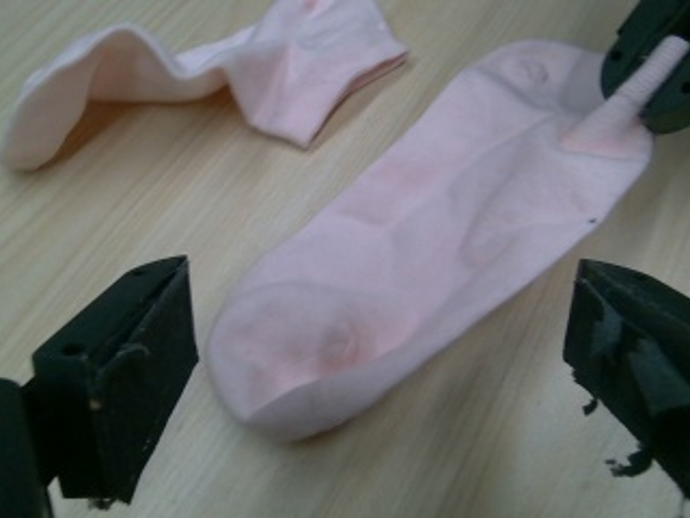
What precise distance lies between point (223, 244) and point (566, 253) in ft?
0.382

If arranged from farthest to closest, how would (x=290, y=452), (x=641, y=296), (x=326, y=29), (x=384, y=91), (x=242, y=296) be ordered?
(x=326, y=29) → (x=384, y=91) → (x=242, y=296) → (x=290, y=452) → (x=641, y=296)

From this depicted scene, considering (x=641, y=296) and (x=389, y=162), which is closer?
(x=641, y=296)

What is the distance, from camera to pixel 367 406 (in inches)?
5.30

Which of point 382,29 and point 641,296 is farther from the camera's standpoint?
point 382,29

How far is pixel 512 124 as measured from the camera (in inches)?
6.83

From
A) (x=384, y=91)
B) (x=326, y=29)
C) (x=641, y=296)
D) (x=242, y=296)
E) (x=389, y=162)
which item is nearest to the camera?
(x=641, y=296)

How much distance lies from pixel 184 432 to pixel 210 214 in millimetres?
78

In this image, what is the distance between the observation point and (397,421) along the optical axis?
0.132 metres

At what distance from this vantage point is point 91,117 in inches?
8.18

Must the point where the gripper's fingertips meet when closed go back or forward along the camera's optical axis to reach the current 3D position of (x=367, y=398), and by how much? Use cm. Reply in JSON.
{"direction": "forward", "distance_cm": 2.1}

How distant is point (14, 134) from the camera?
0.180 metres

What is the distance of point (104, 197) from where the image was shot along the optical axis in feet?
0.605

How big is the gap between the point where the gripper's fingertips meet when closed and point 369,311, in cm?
3.4

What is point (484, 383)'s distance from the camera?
13.5cm

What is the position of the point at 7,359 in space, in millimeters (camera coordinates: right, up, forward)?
(-114, -34, 156)

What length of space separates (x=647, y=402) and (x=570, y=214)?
3.41 inches

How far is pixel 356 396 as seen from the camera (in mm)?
134

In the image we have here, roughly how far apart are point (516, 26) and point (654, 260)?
0.121 meters

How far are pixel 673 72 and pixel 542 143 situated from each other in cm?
3.9

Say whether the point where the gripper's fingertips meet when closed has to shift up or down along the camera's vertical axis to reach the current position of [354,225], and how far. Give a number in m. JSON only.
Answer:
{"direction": "up", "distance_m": 0.019}

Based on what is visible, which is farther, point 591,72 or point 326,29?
point 326,29

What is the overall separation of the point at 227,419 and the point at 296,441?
22mm

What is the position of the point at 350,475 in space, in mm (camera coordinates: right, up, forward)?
(1, -59, 127)

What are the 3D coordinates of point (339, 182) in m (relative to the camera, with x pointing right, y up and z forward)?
(-0.002, 0.029, 0.176)

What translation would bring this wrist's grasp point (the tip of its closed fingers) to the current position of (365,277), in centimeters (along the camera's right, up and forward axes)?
(-0.1, 0.2, 3.9)

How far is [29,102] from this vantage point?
0.570 ft
